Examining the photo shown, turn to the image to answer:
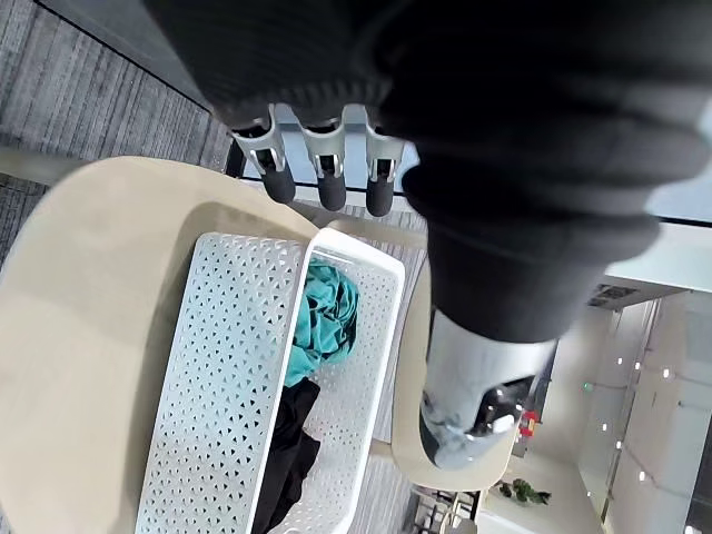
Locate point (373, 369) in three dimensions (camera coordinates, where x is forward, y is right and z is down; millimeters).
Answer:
(453, 13, 128)

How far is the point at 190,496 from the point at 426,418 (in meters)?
0.273

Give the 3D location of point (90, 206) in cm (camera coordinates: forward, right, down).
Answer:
(22.9, -18.6, -4.7)

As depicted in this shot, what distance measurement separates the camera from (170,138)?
0.660 m

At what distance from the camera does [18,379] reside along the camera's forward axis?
8.34 inches

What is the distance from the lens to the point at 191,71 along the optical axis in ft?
0.227

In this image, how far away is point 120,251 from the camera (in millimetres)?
251

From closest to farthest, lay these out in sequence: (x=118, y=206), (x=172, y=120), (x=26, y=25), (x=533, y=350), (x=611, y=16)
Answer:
(x=611, y=16) < (x=533, y=350) < (x=118, y=206) < (x=26, y=25) < (x=172, y=120)

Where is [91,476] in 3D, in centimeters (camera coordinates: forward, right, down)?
(26.5, -21.7, 16.1)

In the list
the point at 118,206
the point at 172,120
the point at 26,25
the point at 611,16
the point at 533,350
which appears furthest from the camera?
the point at 172,120

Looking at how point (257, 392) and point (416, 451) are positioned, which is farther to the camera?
point (416, 451)

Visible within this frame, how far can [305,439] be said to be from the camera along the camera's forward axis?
434mm

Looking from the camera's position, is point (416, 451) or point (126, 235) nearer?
point (126, 235)

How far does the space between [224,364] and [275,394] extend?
0.180 ft

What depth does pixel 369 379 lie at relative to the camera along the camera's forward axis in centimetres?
45.3

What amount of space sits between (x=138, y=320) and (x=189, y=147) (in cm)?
55.2

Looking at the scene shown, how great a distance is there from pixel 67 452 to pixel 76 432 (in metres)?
0.015

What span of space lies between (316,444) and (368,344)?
0.152 meters

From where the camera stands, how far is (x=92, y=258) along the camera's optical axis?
236 mm

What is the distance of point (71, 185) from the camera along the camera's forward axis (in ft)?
0.716

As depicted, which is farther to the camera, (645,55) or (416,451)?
(416,451)

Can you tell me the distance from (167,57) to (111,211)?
42.1 centimetres

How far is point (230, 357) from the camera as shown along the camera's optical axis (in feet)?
0.891
